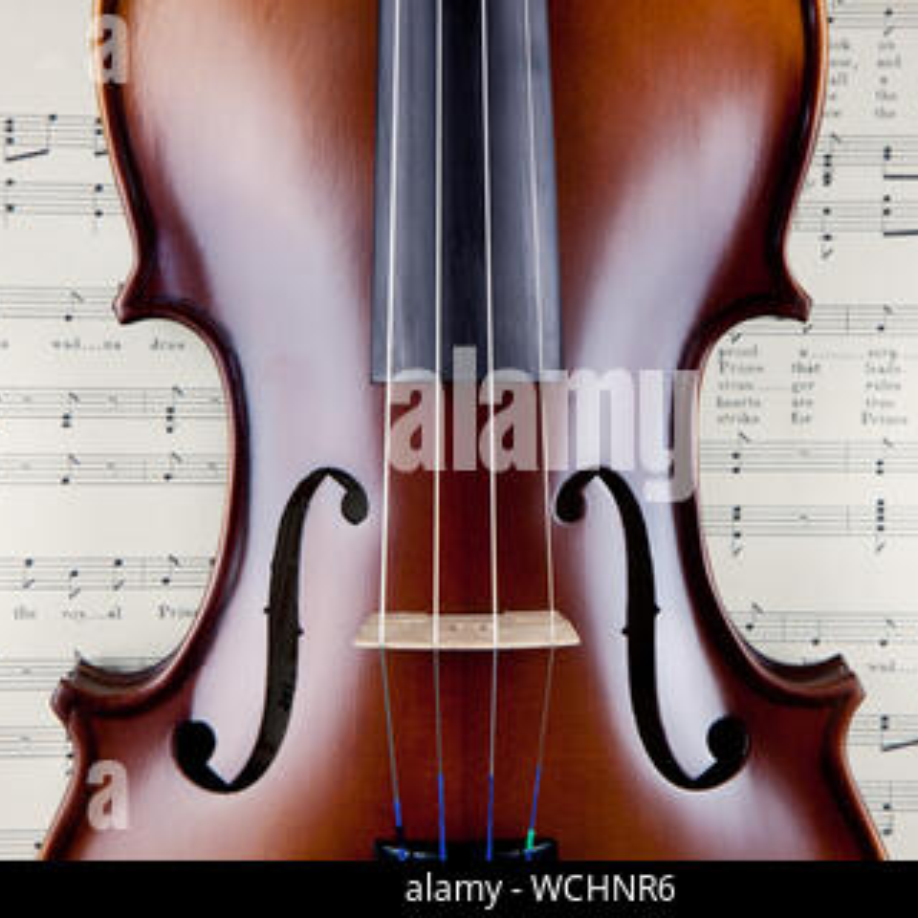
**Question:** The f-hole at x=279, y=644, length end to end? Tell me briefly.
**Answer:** Along its longest axis, the f-hole at x=279, y=644 measures 71 mm.

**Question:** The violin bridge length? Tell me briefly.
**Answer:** The estimated length of the violin bridge is 43 mm.

